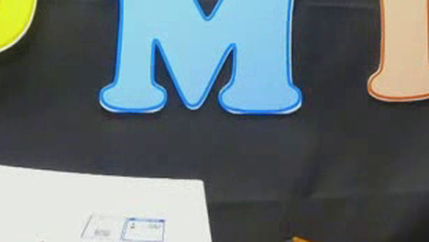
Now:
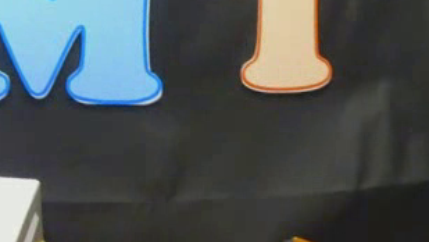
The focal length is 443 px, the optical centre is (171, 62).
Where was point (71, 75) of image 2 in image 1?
[223, 88]
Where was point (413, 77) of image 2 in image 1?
out of view
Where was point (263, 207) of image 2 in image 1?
[386, 203]
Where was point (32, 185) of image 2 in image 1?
[198, 185]
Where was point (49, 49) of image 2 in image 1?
[204, 65]
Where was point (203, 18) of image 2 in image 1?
[335, 37]
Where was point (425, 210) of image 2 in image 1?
out of view
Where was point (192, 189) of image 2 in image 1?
[328, 188]
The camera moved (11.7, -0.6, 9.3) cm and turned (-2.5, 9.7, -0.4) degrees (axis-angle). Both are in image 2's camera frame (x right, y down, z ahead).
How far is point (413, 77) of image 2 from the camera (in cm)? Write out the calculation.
Match in image 1: out of view, so can't triangulate
Depth by eye ≈ 68.1 cm
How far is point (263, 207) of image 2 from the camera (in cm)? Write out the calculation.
Match in image 1: (386, 203)
Lens distortion: too large to triangulate
Depth by eye ≈ 67.2 cm
